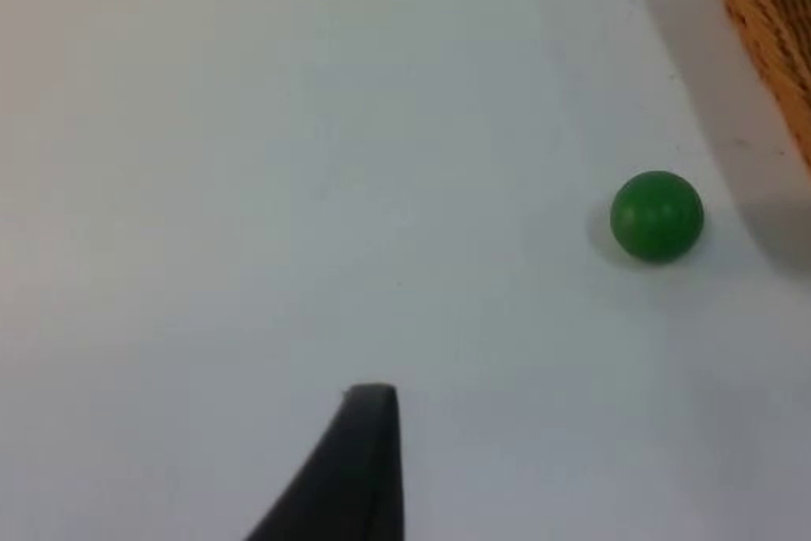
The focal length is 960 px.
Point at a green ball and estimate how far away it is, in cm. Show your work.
Location: (658, 215)
Opposite edges: (624, 249), (689, 183)
Size in pixels = √((689 - 624)² + (249 - 183)²) = 93 px
Actual size ≈ 4.4 cm
Depth = focal length × actual size / size in pixels = 960 × 4.4 / 93 = 45.4 cm
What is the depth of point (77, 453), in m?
0.421
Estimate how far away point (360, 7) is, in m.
0.611
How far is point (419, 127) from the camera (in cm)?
54.0
